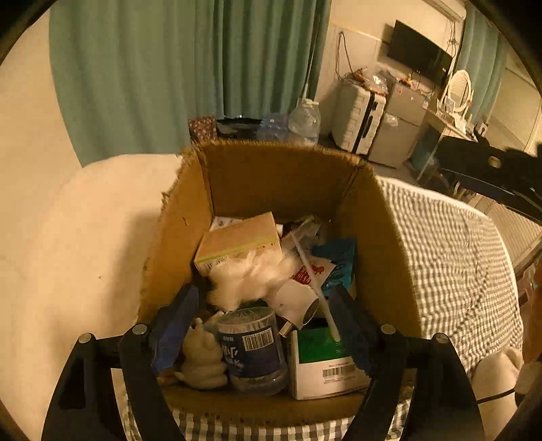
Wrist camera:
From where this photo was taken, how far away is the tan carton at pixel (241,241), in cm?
23 cm
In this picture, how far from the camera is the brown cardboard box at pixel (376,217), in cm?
20 cm
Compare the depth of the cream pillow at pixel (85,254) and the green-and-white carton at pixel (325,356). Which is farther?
the cream pillow
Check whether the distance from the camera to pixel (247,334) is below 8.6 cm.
no
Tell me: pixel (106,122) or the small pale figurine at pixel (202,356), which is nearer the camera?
the small pale figurine at pixel (202,356)
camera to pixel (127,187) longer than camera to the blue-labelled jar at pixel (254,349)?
yes
